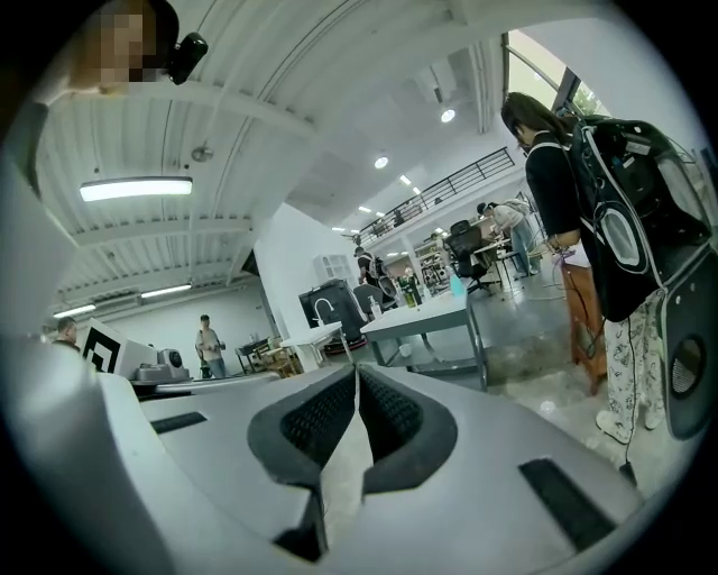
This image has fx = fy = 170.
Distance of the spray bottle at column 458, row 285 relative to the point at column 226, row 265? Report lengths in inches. 180.4 in
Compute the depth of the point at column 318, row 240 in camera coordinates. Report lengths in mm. 4151 mm
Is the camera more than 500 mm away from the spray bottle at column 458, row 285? yep
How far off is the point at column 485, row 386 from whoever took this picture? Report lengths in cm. 77.1 cm
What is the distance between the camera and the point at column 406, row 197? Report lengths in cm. 701.3 cm
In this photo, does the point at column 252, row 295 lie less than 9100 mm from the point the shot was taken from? yep
